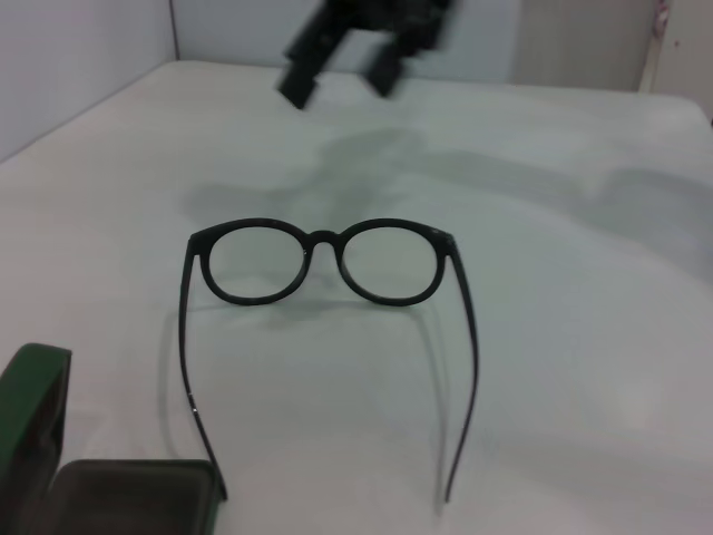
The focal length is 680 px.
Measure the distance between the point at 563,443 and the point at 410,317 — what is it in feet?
0.370

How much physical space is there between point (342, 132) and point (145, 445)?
15.73 inches

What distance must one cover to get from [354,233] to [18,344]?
7.43 inches

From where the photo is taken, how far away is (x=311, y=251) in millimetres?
380

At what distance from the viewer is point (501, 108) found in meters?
0.693

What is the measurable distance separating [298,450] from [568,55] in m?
1.781

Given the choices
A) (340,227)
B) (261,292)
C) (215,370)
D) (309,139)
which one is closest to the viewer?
(215,370)

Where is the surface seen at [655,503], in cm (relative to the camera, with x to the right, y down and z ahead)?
(12.6, 9.6, 28.1)

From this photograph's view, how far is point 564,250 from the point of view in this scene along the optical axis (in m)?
0.453

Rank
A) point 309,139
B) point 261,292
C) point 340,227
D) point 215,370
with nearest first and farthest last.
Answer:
point 215,370, point 261,292, point 340,227, point 309,139

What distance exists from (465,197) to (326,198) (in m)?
0.106

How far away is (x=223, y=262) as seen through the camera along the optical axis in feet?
1.433

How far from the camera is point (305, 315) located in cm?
38.9

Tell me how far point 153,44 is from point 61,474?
59.9 centimetres

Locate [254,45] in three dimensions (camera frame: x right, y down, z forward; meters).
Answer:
(-0.110, -0.262, 0.793)

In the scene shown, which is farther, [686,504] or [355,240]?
[355,240]

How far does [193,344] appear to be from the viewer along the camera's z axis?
14.39 inches

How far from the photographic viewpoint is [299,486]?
28.7 centimetres

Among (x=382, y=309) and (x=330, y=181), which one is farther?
(x=330, y=181)

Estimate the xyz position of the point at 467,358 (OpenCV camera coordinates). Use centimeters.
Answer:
(6.2, 4.6, 35.8)

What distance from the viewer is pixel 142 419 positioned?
0.319 m

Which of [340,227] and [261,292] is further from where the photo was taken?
[340,227]

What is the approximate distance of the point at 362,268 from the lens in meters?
0.434
